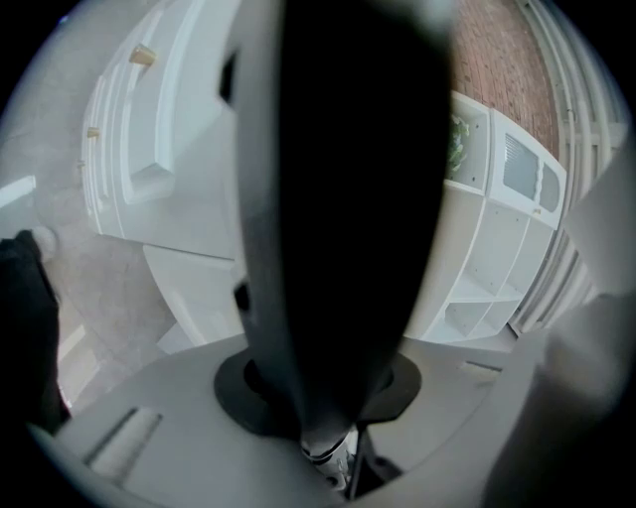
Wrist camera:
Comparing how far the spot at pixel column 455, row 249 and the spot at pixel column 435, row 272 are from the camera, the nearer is the spot at pixel column 455, row 249.
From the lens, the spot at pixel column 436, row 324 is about 27.3 inches away.
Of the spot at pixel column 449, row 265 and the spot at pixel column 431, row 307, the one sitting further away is the spot at pixel column 431, row 307.
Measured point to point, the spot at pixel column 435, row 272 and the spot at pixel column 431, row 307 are 6.2 inches apart.
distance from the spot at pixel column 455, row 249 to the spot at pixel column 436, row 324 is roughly 20.5 inches
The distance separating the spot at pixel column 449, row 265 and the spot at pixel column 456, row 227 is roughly 5.9 inches.
